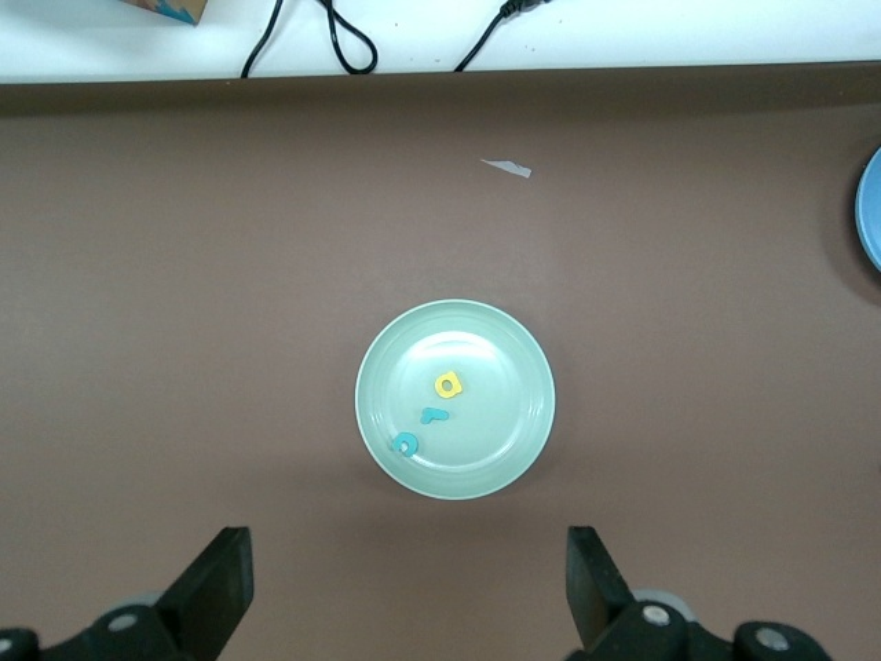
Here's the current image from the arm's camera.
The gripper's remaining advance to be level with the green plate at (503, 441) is 37 centimeters.
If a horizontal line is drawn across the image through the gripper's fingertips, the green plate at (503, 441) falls above it.
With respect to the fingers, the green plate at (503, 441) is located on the right.
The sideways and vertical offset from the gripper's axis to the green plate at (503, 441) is 7 centimeters right and 8 centimeters down.
